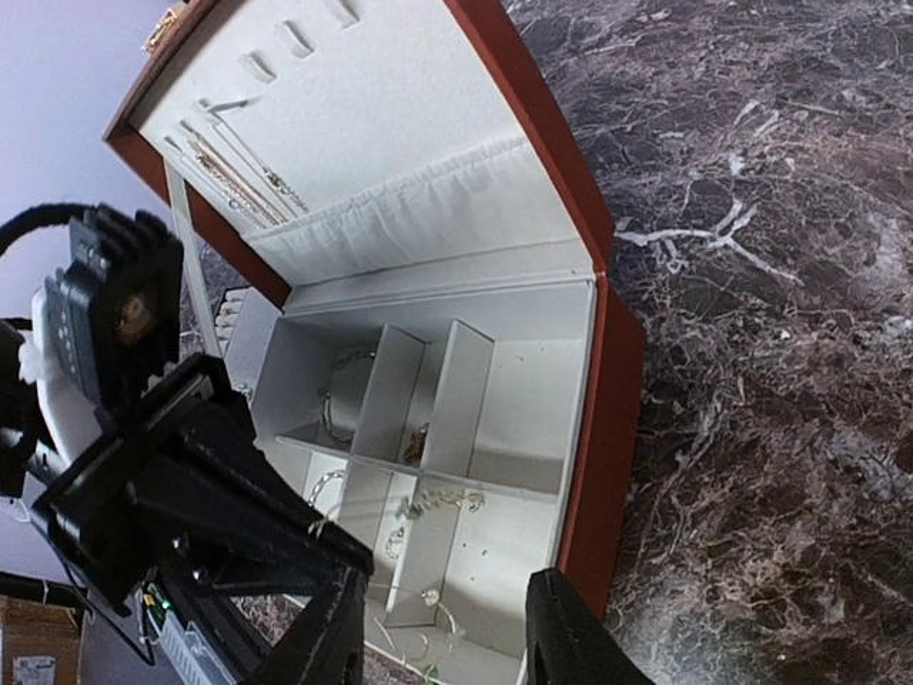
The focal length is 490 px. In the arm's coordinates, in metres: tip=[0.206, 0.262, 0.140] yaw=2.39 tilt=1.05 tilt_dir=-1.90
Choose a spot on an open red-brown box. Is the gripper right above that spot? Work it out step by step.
Open red-brown box: pixel (621, 414)
Spot straight below the gripper: (618, 572)
Gap right in the image: about 0.014 m
Gap up in the image: about 0.064 m
Image right, in the arm's axes = (cos(yaw), sin(yaw)) = (cos(2.39), sin(2.39)) = (-0.731, 0.683)
Image up, in the arm's axes = (-sin(yaw), cos(yaw)) = (-0.683, -0.731)
Move = gap right * image right + gap up * image up = 0.014 * (-0.731, 0.683) + 0.064 * (-0.683, -0.731) = (-0.054, -0.037) m
Goal = tip + move = (0.206, 0.262) + (-0.054, -0.037) = (0.152, 0.225) m
Length of the move = sqrt((-0.054)^2 + (-0.037)^2) = 0.065 m
Lined up (within 0.02 m)? 0.065 >= 0.02, so no
